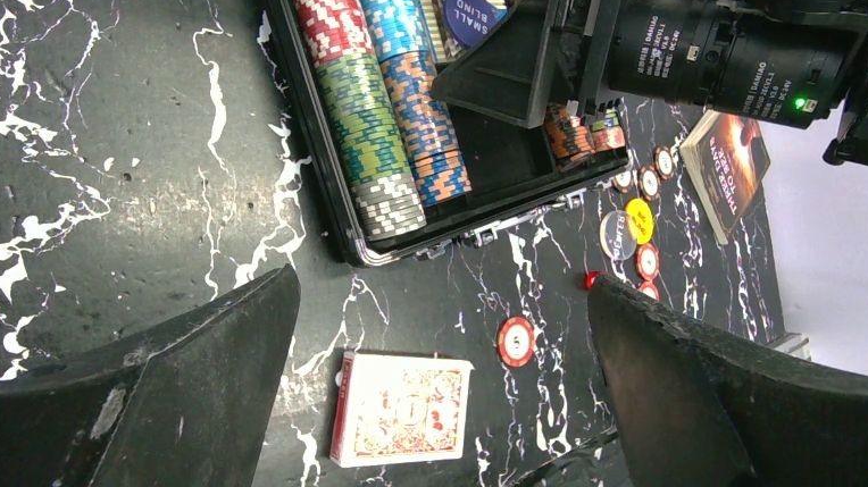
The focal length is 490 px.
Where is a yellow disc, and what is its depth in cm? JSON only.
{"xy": [641, 215], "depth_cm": 52.6}
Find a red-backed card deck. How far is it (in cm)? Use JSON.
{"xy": [403, 393], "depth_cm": 31.5}
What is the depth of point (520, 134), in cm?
41.7
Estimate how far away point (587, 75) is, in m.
0.260
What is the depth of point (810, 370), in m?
0.073
